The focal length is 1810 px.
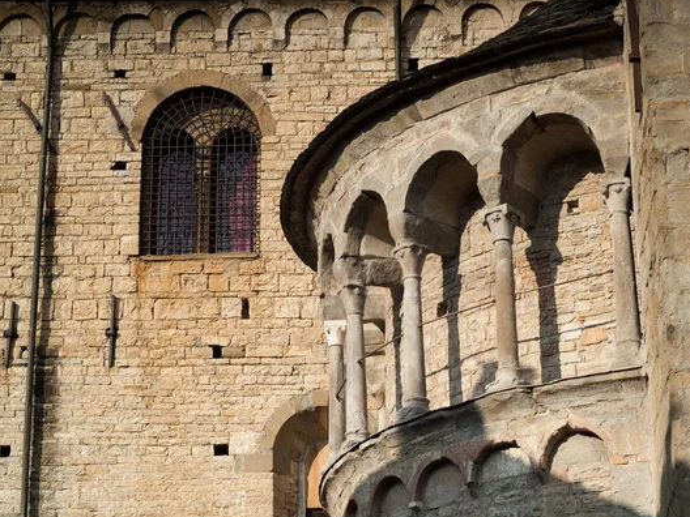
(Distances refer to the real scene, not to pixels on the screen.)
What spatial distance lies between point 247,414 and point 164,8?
567 centimetres

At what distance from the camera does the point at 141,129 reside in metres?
23.2

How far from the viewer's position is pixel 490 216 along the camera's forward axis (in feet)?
44.0

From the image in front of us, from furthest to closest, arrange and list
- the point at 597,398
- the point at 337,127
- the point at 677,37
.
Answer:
the point at 337,127, the point at 597,398, the point at 677,37

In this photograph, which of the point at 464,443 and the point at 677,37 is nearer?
the point at 677,37

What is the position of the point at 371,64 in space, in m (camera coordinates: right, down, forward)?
(0.34, -2.48, 23.14)

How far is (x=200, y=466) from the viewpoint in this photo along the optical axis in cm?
2168

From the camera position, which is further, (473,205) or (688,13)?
(473,205)

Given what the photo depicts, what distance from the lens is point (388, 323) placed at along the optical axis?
15.4m

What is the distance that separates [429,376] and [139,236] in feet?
30.0

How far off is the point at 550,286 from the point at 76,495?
32.2ft

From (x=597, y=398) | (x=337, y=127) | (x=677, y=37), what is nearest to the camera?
(x=677, y=37)

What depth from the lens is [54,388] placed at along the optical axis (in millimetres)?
22102

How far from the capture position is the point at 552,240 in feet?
44.7

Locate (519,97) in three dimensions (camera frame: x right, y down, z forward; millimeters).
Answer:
(1305, -1207, 13567)

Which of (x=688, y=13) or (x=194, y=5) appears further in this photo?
(x=194, y=5)

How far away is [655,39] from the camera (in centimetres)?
936

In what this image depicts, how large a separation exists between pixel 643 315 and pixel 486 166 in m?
2.60

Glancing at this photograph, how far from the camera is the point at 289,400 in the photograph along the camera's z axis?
2174cm

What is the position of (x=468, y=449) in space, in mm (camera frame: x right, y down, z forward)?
(888, 1377, 13045)

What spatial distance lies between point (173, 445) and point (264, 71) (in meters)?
5.00

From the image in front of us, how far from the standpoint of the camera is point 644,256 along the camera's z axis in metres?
9.87

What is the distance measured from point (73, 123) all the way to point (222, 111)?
1.92 meters
